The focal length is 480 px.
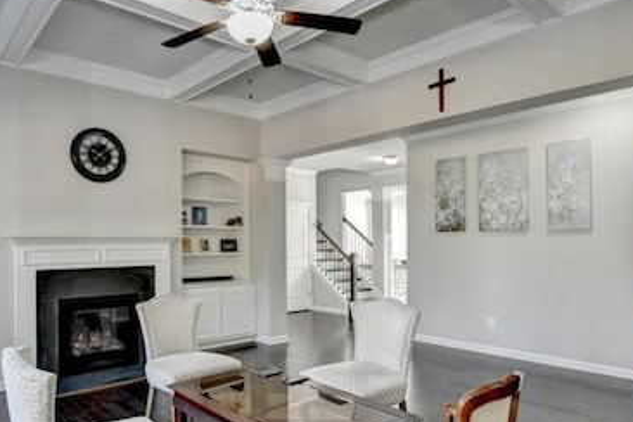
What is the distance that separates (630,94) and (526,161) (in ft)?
3.72

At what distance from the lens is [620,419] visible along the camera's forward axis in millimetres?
3938

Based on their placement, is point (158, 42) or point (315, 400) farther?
point (158, 42)

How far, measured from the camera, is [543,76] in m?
3.76

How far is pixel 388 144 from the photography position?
306 inches

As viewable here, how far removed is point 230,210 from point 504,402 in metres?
5.13

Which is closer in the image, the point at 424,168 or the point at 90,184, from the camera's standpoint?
the point at 90,184

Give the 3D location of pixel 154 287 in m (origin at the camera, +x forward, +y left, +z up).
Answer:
(5.14, 1.80, -0.85)

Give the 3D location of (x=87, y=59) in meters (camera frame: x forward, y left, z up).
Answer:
(4.65, 2.29, 1.50)

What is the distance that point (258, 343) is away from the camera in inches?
251

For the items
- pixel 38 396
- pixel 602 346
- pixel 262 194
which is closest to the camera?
pixel 38 396

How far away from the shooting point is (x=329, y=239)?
32.7 ft

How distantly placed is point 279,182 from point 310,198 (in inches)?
137

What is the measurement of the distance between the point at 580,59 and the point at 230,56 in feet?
9.22

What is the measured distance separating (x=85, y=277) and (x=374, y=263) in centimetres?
647

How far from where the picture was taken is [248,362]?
17.9 ft

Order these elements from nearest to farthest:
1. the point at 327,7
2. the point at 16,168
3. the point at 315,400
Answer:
the point at 315,400 → the point at 327,7 → the point at 16,168

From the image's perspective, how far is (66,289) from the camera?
456 centimetres

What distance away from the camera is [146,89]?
17.0ft

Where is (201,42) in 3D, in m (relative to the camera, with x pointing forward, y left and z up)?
(4.29, 1.05, 1.50)

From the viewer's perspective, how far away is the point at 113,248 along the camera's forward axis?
482 centimetres

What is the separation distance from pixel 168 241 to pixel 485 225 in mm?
3817

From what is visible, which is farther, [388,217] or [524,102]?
[388,217]
